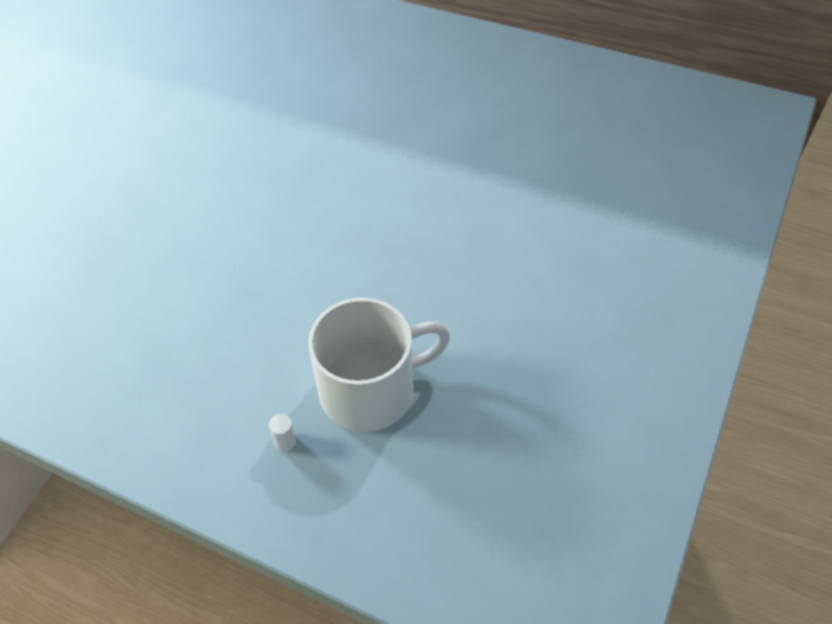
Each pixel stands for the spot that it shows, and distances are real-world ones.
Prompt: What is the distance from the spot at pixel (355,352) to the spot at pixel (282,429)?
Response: 11 cm

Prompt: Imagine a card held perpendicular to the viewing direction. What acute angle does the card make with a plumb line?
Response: 55 deg

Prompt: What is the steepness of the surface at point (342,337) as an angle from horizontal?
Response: 90 deg

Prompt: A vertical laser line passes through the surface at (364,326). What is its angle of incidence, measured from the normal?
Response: 90 deg

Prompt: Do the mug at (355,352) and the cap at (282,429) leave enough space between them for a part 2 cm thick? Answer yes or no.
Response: yes

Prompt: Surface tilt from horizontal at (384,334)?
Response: 90 deg

